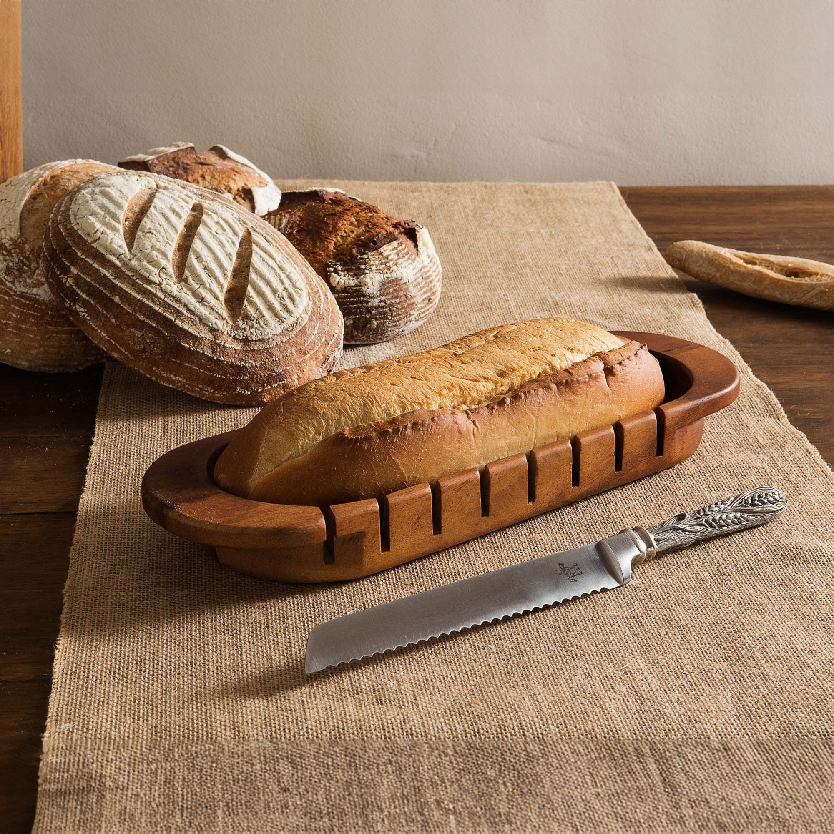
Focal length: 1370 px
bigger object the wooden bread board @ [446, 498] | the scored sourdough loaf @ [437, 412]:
wooden bread board
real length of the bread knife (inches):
12
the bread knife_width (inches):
1
